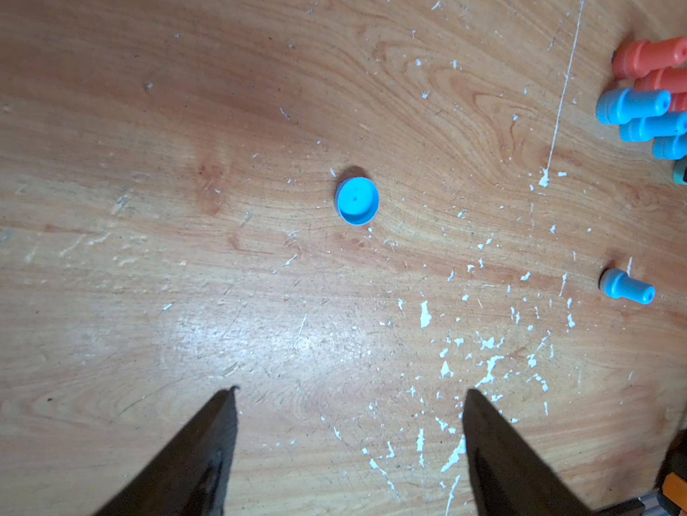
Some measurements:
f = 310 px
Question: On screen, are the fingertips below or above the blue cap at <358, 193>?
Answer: below

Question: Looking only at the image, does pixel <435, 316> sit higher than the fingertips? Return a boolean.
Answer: true

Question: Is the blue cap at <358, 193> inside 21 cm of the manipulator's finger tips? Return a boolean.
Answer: true

